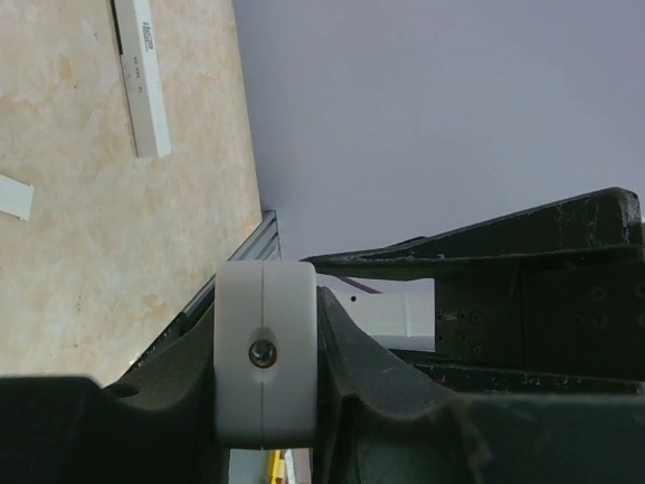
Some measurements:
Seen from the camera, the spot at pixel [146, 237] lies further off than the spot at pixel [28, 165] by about 16 cm.
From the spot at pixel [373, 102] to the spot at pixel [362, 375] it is 77 cm.
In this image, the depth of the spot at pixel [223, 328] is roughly 9 cm.
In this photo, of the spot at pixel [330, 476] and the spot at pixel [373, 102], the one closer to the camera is the spot at pixel [330, 476].
